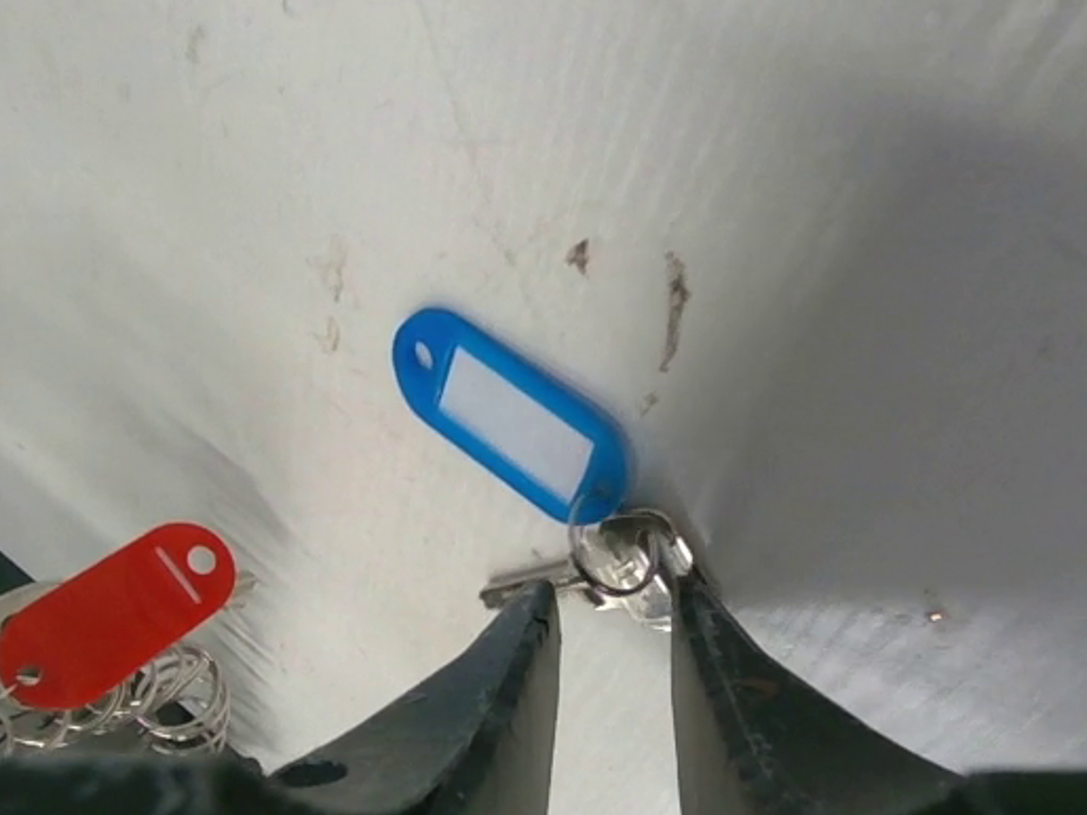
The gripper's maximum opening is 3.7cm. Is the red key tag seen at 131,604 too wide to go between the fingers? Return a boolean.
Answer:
false
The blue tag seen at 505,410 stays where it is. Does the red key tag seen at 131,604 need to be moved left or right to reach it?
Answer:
right
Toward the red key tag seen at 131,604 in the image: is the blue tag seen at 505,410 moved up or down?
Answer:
down
